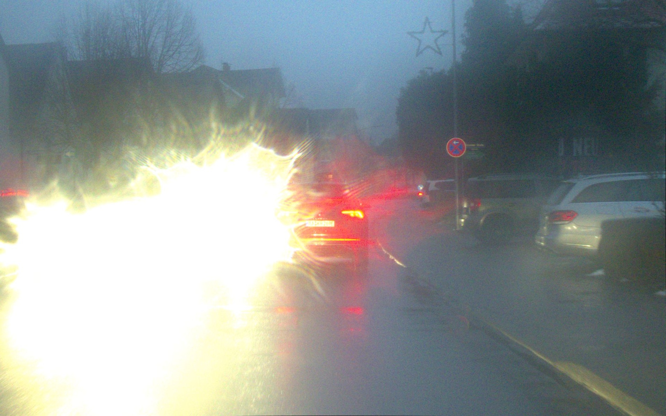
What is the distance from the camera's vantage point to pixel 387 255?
21175 millimetres

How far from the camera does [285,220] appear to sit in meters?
21.1

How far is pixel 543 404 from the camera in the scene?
836cm

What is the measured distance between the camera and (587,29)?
37649mm

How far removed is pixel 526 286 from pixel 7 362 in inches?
367

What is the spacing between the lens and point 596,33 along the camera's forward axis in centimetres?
3625

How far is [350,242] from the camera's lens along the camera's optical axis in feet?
69.0

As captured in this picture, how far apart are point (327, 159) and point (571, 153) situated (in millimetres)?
15743

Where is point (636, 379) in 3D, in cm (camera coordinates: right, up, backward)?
(221, -127, -862)

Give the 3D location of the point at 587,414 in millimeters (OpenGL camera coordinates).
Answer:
(1788, -1460, -8285)

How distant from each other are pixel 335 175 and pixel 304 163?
0.58 m

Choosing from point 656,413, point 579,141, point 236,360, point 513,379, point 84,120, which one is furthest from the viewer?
point 84,120

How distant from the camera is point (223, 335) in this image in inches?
483

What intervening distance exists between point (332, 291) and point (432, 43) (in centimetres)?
1725

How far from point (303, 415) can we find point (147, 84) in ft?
139

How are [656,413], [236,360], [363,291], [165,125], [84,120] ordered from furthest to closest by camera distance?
[165,125]
[84,120]
[363,291]
[236,360]
[656,413]

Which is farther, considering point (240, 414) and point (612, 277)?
point (612, 277)

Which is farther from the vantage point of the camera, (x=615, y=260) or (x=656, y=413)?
(x=615, y=260)

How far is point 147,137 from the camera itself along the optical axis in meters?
48.3

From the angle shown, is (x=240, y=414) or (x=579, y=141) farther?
(x=579, y=141)

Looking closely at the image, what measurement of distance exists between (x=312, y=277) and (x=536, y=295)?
19.8ft

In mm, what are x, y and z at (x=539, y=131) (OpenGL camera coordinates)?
(6499, 2252, -37033)

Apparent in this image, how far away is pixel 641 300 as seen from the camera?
47.9 ft
